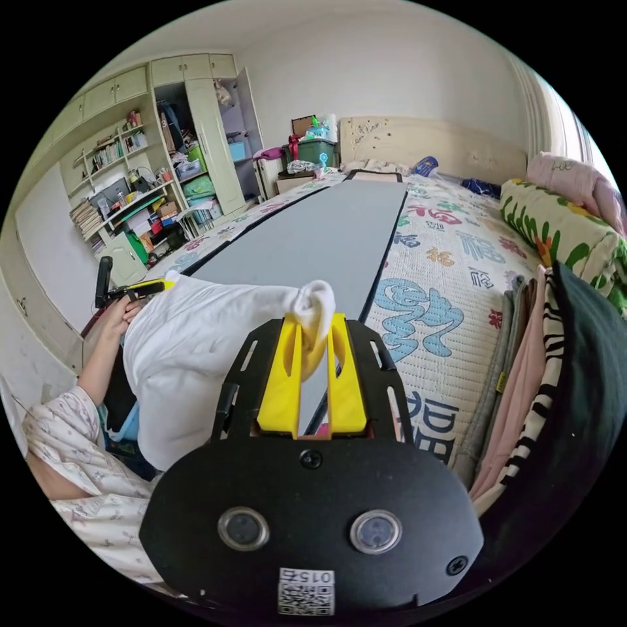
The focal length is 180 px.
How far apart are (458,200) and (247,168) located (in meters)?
6.549

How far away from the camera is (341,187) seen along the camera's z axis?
210.6 cm

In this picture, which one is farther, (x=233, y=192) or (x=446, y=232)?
(x=233, y=192)

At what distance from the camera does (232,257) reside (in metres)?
1.016

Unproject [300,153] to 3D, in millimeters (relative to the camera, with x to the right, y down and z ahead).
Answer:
(-341, -4235, 3628)

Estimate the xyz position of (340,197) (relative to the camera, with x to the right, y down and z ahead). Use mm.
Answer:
(288, -1270, 1691)

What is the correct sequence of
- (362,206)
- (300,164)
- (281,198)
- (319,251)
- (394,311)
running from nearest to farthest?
(394,311), (319,251), (362,206), (281,198), (300,164)

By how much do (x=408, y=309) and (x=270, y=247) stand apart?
81.8cm

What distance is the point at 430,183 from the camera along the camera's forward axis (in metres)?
2.287

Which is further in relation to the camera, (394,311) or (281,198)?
(281,198)

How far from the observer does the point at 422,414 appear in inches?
15.54

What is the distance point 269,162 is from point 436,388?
601.0 cm

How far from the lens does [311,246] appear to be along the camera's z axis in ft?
3.157

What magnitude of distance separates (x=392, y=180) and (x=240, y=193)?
200.91 inches

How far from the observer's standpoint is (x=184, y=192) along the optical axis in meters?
3.835

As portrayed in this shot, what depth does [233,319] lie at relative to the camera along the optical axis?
64.4 centimetres

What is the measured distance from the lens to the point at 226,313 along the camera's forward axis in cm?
66.9

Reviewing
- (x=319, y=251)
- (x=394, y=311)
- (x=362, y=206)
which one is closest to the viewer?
(x=394, y=311)

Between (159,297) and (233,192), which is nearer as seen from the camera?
(159,297)

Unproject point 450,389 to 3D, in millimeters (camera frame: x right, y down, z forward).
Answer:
(394, 205, 414)

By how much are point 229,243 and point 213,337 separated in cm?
95.3

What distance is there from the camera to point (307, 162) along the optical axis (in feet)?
11.832

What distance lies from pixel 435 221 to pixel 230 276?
4.848ft
